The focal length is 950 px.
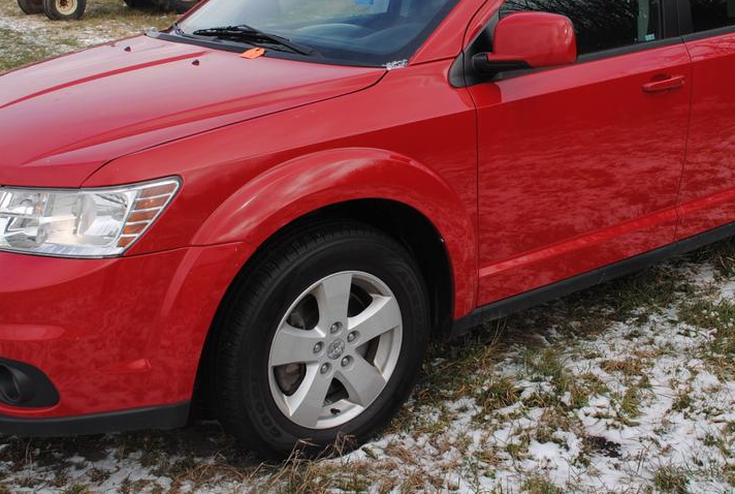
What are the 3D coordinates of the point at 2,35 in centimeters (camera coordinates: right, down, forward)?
(-546, -316, 1416)

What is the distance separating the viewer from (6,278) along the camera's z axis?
2531 mm

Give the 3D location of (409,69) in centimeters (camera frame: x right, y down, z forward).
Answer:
(14, -57, 303)

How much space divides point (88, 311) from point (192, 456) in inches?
30.9

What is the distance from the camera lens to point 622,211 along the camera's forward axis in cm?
364

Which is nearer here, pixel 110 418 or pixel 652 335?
pixel 110 418

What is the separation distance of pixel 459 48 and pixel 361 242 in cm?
76

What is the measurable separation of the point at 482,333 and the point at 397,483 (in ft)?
3.80

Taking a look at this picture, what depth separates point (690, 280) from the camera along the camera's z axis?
14.8 ft

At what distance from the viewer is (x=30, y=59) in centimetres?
1153

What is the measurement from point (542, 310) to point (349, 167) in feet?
5.57

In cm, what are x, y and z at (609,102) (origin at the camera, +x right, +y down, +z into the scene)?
(89, -53, 344)

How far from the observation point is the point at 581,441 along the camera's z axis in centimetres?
317

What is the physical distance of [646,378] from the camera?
3.58 m

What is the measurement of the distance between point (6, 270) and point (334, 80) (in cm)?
111

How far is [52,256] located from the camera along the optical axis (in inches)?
100.0

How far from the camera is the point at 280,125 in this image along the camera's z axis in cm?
275

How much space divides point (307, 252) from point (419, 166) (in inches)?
18.9

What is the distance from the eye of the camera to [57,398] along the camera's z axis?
2.63m

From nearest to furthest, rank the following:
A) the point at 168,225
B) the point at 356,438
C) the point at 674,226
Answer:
1. the point at 168,225
2. the point at 356,438
3. the point at 674,226

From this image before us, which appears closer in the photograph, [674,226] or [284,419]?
[284,419]

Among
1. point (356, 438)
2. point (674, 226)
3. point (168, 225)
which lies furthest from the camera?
point (674, 226)

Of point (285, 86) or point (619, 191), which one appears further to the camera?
point (619, 191)
